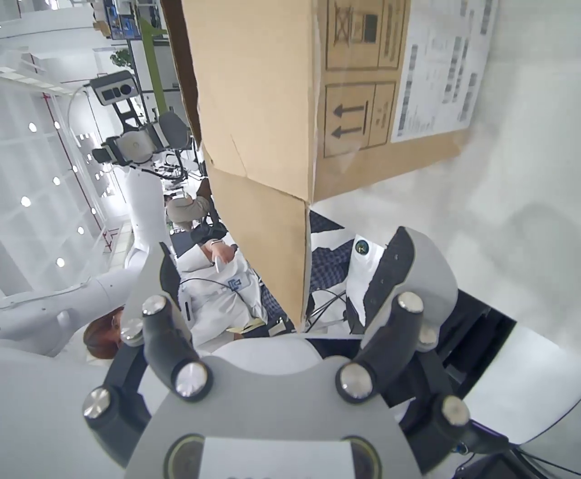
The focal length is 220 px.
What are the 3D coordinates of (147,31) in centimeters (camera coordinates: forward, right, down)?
(118.5, -81.1, -119.1)

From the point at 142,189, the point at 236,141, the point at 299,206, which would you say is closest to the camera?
the point at 299,206

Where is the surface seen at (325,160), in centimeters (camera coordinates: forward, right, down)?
(11.0, 2.1, -3.6)

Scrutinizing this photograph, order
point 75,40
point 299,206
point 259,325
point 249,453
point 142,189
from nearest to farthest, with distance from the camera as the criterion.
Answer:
point 249,453, point 299,206, point 142,189, point 259,325, point 75,40

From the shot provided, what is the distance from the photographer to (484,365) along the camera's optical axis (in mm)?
408

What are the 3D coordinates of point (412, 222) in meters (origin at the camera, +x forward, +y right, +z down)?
(0.241, 0.146, -0.009)

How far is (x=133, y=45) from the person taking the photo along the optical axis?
53.90 inches

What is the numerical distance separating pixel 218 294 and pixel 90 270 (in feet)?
20.69

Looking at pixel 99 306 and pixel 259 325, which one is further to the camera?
pixel 259 325

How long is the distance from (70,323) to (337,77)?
0.63 m

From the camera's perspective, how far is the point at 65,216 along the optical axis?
4842 millimetres

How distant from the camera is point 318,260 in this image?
792mm

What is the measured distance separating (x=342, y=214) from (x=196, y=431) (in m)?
0.33

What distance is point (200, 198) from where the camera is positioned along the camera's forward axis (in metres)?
2.85

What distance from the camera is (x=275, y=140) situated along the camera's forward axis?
0.399 ft

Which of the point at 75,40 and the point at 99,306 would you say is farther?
the point at 75,40

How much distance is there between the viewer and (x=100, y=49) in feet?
13.26

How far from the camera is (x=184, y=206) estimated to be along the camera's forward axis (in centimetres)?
263.3

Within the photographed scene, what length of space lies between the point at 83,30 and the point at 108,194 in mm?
3825

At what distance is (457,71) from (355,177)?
0.319 ft

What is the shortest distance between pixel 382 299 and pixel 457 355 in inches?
24.20

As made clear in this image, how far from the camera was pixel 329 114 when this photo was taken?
0.10 meters

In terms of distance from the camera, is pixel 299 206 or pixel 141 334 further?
pixel 299 206
